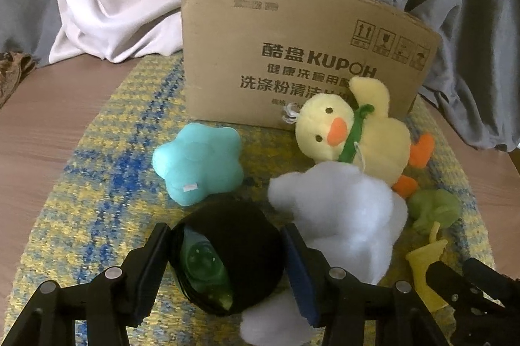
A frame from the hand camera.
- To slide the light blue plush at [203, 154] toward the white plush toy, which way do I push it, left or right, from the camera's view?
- Right
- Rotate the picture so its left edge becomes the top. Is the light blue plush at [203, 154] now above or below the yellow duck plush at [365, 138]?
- Above
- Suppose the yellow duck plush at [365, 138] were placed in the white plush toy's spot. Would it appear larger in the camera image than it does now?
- Yes
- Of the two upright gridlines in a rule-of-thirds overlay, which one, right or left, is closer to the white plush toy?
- Right
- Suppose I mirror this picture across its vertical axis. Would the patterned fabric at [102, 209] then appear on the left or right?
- Right
